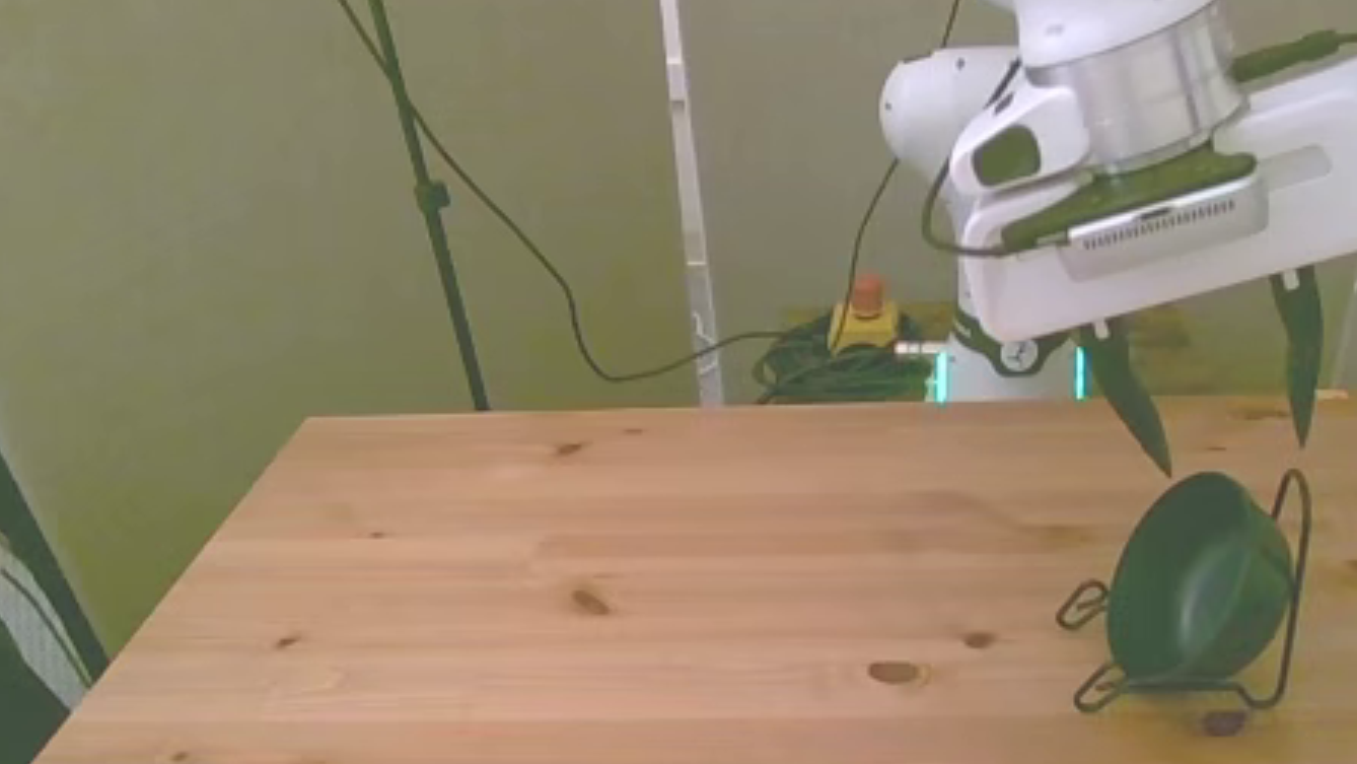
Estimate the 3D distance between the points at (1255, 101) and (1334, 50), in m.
0.04
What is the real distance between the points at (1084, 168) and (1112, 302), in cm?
7.5
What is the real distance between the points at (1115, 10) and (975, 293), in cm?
14.4
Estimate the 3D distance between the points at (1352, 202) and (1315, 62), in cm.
6.1
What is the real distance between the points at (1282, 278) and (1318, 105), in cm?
8.0
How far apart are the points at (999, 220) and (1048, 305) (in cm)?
5.1
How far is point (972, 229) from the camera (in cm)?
55.6
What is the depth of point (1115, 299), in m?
0.57
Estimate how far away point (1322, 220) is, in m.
0.53
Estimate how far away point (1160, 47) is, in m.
0.48
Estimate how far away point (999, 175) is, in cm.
53.2
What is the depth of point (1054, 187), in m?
0.53
